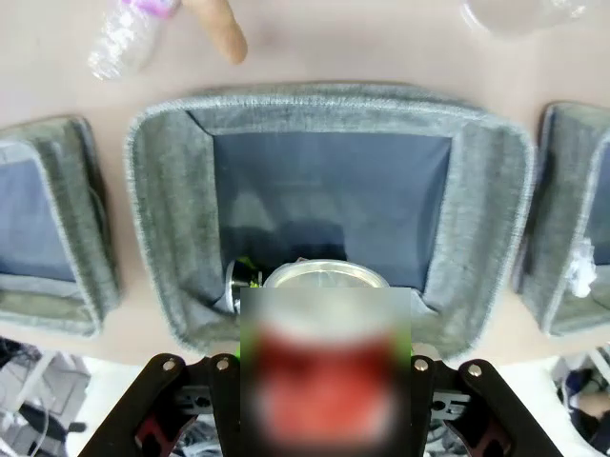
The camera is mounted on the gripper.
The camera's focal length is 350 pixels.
The range from the camera to the can located at (324,390) is 94 mm.
Between the spot at pixel (64,196) and the bottle located at (125,43), the one lying at greater depth is the spot at pixel (64,196).
The straight-line distance between the bottle located at (125,43) and the can located at (324,390) is 266 mm.
The depth offset of the spot at pixel (63,281) relative to the spot at pixel (537,114) is 84 mm.
Seen from the camera, the spot at pixel (407,163) lies at a depth of 286 mm.
The Euclidean distance from the spot at pixel (63,281) to the spot at pixel (64,196) measures 169 mm.
The range from the camera to the spot at pixel (341,428) is 85 mm.
The range from the camera to the spot at pixel (268,407) is 91 mm.
